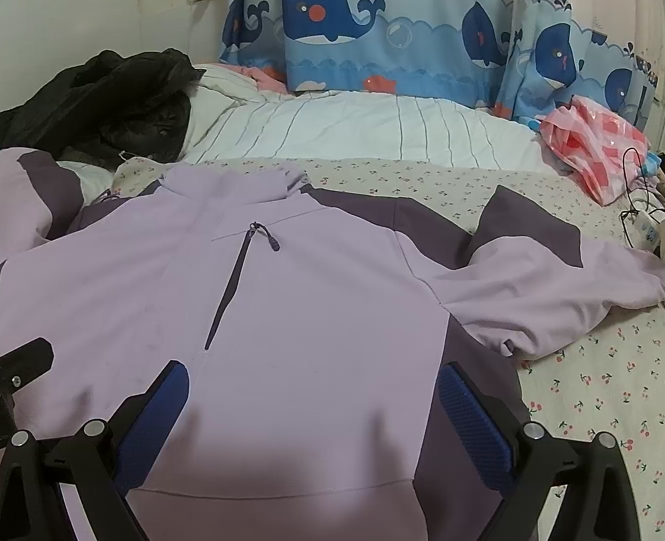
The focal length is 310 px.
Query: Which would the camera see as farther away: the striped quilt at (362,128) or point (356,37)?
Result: Point (356,37).
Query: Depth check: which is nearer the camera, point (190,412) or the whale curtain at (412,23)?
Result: Point (190,412).
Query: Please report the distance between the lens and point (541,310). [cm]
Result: 19.3 centimetres.
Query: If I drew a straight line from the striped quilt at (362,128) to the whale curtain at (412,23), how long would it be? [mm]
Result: 436 millimetres.
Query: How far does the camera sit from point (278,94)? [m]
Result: 0.733 metres.
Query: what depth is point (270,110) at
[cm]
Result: 62.0 centimetres.
